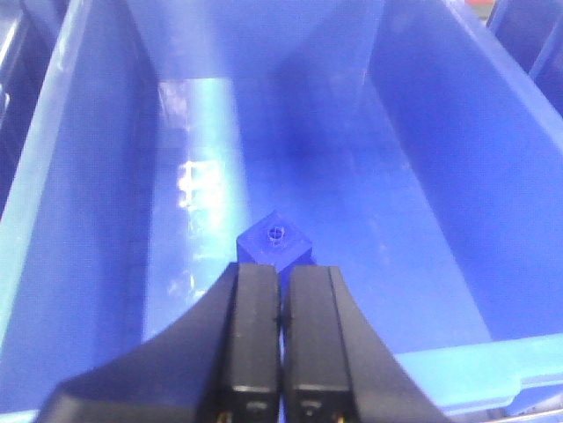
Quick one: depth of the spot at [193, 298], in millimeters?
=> 378 mm.
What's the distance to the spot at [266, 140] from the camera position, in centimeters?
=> 51.2 cm.
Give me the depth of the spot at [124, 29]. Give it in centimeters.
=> 48.3 cm.
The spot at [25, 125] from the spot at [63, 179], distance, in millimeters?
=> 109 mm.
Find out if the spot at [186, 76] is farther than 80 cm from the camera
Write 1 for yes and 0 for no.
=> 0
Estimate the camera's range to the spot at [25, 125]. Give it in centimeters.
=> 35.4 cm.
